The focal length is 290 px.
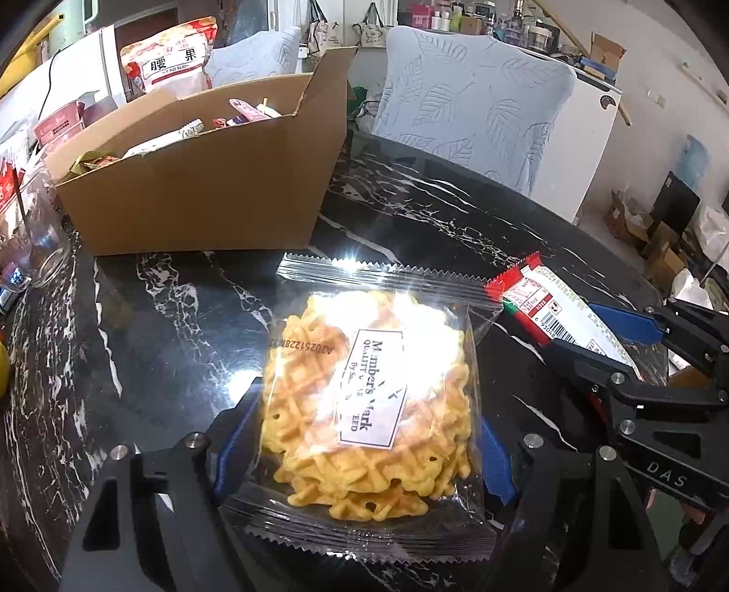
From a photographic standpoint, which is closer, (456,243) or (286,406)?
(286,406)

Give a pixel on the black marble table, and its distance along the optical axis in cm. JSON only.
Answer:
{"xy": [433, 215], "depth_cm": 20.8}

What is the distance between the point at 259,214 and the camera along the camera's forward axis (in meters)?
0.155

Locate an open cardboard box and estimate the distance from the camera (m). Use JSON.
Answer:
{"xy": [200, 196], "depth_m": 0.140}

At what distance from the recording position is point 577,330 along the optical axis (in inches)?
5.03

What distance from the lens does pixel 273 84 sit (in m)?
0.266

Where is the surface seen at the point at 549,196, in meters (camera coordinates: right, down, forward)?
(0.979, -0.539, 1.223)

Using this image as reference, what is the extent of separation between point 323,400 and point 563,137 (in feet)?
5.072

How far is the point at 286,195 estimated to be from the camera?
0.479 ft

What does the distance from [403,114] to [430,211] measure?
49.1 centimetres

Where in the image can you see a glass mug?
(30,243)

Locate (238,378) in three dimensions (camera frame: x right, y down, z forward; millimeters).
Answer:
(-59, 38, 121)

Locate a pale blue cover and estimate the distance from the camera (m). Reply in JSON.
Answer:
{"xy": [475, 108], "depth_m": 0.471}

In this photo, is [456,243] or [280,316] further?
[456,243]

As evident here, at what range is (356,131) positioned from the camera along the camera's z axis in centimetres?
34.0

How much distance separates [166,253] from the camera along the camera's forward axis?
0.178 meters

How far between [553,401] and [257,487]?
0.452 ft

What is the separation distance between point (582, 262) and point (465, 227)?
0.108 meters

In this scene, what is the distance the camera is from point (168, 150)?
111 millimetres

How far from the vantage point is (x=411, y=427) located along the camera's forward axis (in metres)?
0.083

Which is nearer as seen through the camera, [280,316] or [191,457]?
[191,457]
